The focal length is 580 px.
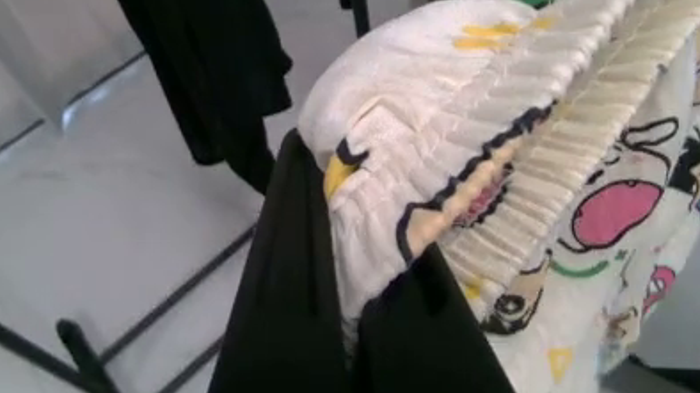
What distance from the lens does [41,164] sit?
4.504 feet

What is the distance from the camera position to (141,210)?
1.27 metres

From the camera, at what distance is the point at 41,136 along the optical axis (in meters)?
1.42

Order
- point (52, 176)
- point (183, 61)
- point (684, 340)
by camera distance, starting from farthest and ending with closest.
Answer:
1. point (52, 176)
2. point (684, 340)
3. point (183, 61)

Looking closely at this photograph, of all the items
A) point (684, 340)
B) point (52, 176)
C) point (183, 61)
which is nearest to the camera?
point (183, 61)

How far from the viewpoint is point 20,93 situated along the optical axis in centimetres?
134.3

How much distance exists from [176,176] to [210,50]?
2.361ft

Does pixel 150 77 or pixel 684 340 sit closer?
pixel 684 340

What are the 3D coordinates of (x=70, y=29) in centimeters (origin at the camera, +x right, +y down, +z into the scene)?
(-70.0, -41.8, 135.0)

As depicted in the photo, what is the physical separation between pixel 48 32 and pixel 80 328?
0.72m

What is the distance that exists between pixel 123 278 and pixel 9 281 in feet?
0.90

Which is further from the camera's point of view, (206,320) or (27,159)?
(27,159)

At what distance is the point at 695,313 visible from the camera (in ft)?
3.43

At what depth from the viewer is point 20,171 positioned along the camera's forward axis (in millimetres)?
1369

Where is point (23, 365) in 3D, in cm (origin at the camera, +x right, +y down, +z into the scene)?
(-64.4, 33.6, 109.7)

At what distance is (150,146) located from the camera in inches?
54.09

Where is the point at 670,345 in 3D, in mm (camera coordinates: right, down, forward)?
(511, 237, 1019)

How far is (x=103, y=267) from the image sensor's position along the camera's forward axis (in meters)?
1.20

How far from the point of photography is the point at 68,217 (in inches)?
50.46

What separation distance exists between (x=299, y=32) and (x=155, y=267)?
736 millimetres

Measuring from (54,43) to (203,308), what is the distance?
2.559 ft

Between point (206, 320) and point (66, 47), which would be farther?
point (66, 47)

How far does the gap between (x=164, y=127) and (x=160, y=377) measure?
2.043 feet
